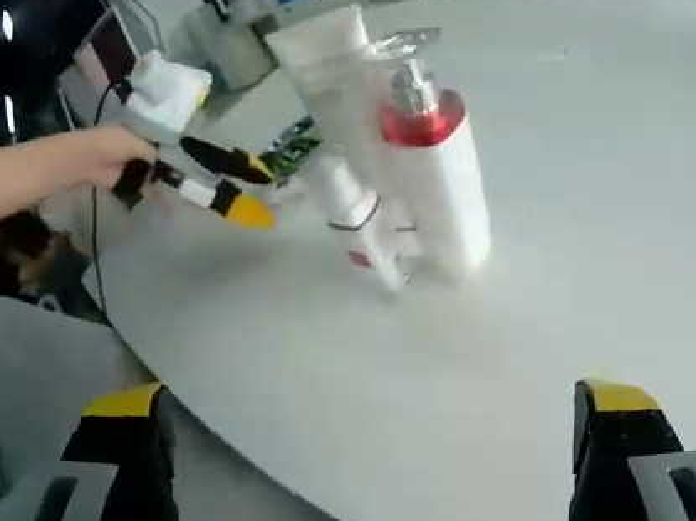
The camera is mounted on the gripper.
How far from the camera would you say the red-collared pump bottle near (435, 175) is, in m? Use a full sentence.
In camera coordinates, the red-collared pump bottle near (435, 175) has a depth of 0.170 meters.
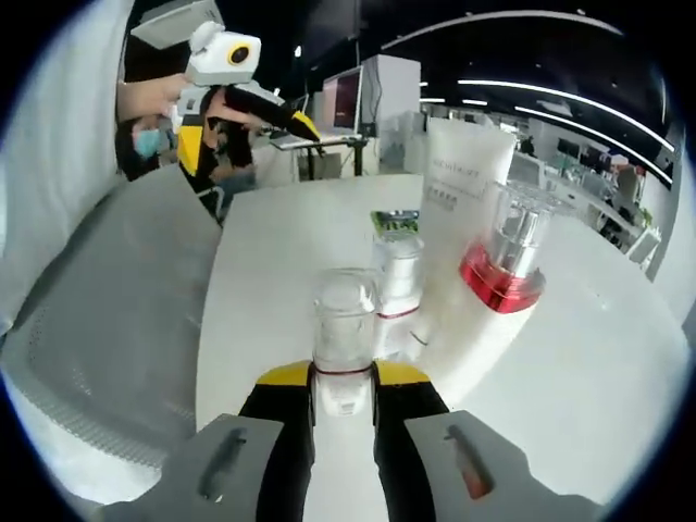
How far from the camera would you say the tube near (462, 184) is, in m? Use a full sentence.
In camera coordinates, the tube near (462, 184) has a depth of 0.105 meters.
